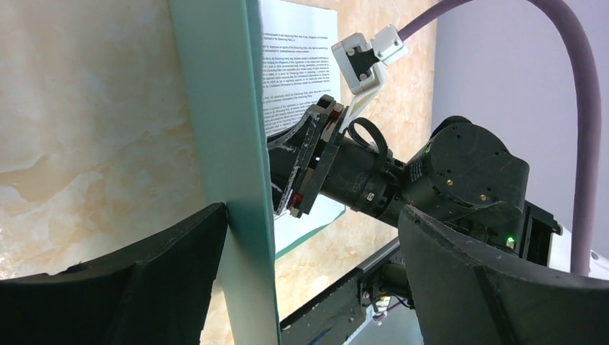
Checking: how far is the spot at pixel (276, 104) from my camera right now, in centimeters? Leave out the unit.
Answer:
37.1
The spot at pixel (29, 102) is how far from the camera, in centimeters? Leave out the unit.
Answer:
20.4
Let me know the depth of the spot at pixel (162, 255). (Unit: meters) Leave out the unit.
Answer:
0.087
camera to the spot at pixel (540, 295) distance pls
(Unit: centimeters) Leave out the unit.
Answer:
5.6
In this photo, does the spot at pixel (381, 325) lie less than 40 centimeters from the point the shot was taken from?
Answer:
no
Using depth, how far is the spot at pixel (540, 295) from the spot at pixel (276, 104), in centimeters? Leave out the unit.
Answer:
34.2
